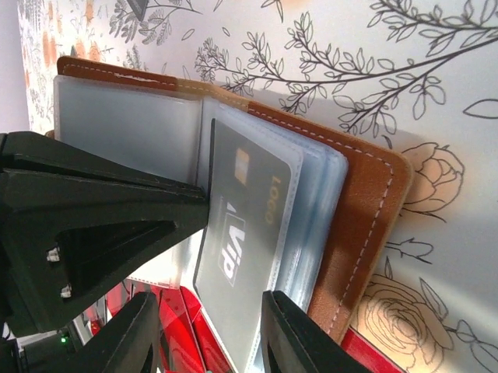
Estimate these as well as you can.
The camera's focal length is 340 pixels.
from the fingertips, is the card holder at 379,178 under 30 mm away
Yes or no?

No.

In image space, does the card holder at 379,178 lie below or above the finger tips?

Above.

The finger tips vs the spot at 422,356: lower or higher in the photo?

Higher.

